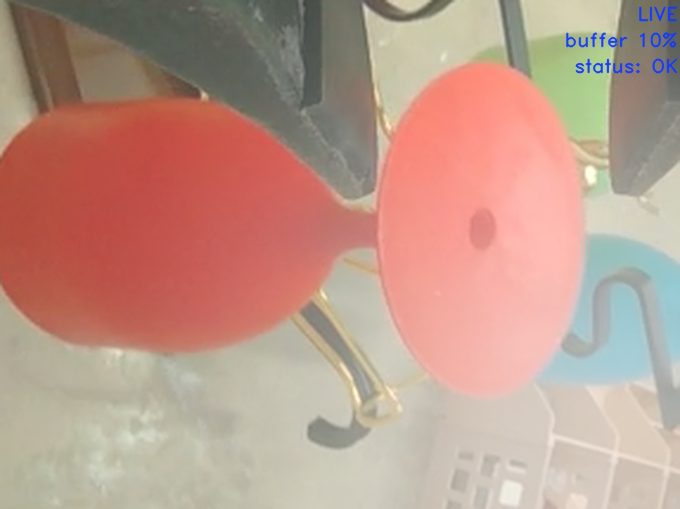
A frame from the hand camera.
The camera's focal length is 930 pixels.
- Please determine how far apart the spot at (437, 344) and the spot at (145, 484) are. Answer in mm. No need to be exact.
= 309
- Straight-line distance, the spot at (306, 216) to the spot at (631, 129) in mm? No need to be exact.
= 144
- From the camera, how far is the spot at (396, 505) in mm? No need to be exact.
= 588
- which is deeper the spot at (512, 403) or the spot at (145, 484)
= spot at (512, 403)
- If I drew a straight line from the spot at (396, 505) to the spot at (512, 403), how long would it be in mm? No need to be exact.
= 99
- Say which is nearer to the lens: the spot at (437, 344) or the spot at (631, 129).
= spot at (631, 129)
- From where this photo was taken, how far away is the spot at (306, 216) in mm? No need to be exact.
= 255
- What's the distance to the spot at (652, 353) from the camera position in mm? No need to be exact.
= 319
